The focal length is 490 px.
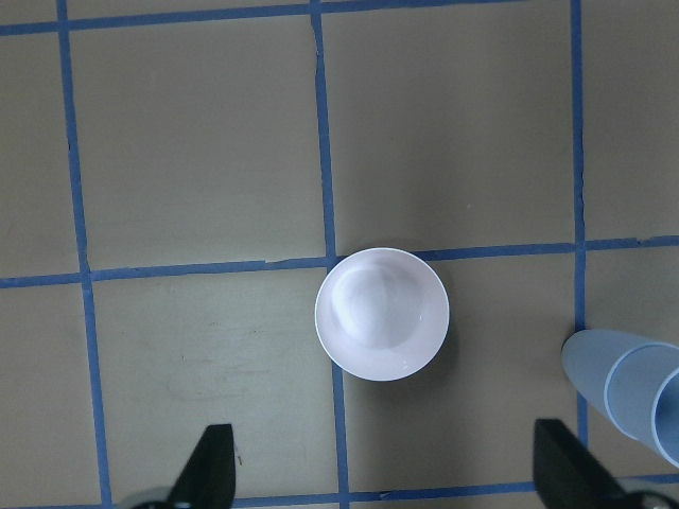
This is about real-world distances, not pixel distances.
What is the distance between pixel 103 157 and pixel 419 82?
1.022 feet

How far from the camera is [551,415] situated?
0.487m

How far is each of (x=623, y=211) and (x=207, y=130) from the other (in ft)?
1.335

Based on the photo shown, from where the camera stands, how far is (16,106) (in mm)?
471

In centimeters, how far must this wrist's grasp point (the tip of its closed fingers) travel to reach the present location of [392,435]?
35.3

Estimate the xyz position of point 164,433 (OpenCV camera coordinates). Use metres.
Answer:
(-0.177, 0.177, 0.492)

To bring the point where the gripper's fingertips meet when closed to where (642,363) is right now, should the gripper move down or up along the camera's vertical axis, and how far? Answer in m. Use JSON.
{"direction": "down", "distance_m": 0.023}

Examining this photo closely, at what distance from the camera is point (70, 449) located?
49.4 cm

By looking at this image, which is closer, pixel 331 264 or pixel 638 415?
pixel 638 415

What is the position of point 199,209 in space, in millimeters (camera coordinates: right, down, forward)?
(-138, -46, 477)

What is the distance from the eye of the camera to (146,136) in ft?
1.550

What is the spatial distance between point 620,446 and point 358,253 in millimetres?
328

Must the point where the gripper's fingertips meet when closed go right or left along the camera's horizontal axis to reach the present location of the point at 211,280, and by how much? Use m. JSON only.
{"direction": "left", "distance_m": 0.140}

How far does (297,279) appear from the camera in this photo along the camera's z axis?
481 millimetres

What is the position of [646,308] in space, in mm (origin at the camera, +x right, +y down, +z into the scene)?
(297, 50, 479)

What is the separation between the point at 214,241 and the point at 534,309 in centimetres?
31.8

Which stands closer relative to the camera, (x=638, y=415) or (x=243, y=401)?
(x=638, y=415)

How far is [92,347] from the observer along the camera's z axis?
0.487 m

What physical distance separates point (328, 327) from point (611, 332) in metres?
0.258

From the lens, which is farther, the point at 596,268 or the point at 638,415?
the point at 596,268

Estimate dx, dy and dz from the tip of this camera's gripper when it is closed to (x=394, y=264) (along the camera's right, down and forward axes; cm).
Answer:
(3.7, -5.0, 30.5)

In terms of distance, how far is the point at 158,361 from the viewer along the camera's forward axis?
19.19 inches

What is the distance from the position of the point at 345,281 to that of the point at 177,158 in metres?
0.200

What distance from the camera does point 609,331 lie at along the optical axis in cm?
45.1

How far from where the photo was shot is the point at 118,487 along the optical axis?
49.7cm
